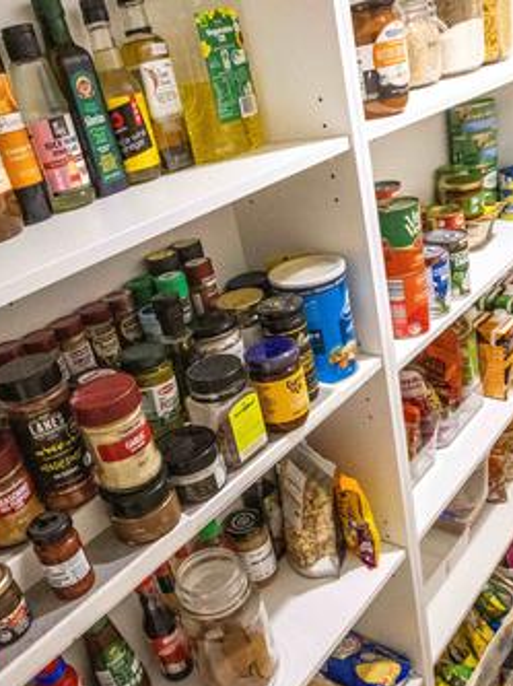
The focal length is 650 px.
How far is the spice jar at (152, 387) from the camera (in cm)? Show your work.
Endpoints: (135, 343), (178, 426)
Real span: about 10.9 cm
Span in pixels = sqrt((178 - 135)^2 + (426 - 343)^2) = 93 px
Depth = focal length * real span / span in pixels = 650 * 10.9 / 93 = 76.2 cm
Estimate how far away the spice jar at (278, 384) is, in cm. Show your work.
Endpoints: (266, 336), (292, 430)
Real span: about 12.1 cm
Span in pixels = sqrt((292 - 266)^2 + (430 - 336)^2) = 98 px
Depth = focal length * real span / span in pixels = 650 * 12.1 / 98 = 80.3 cm
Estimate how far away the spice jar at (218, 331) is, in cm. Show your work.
Endpoints: (191, 337), (243, 337)
Real span: about 6.4 cm
Span in pixels = 243 - 191 = 52 px
Depth = focal length * real span / span in pixels = 650 * 6.4 / 52 = 80.0 cm
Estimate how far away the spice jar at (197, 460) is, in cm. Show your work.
Endpoints: (183, 425), (206, 501)
Real span: about 8.8 cm
Span in pixels = sqrt((206 - 183)^2 + (501 - 425)^2) = 79 px
Depth = focal length * real span / span in pixels = 650 * 8.8 / 79 = 72.4 cm
